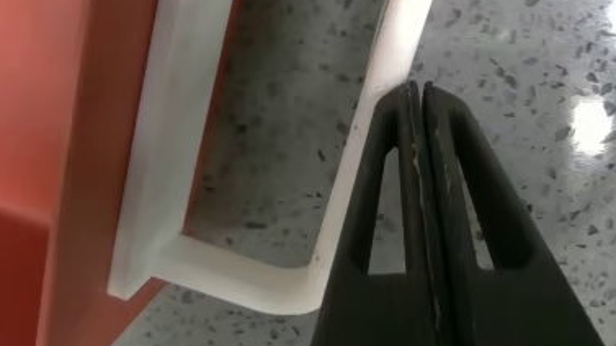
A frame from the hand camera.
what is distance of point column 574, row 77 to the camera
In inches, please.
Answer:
Roughly 5.3 inches from the viewpoint.
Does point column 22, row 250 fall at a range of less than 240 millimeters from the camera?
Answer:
Yes
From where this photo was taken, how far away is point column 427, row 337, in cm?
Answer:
It's 6.8 centimeters away.
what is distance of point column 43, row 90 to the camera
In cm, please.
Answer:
It's roughly 17.8 centimeters from the lens.
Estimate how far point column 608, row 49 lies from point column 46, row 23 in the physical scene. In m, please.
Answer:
Straight line: 0.167 meters.
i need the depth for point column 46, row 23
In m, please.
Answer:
Maybe 0.171 meters.
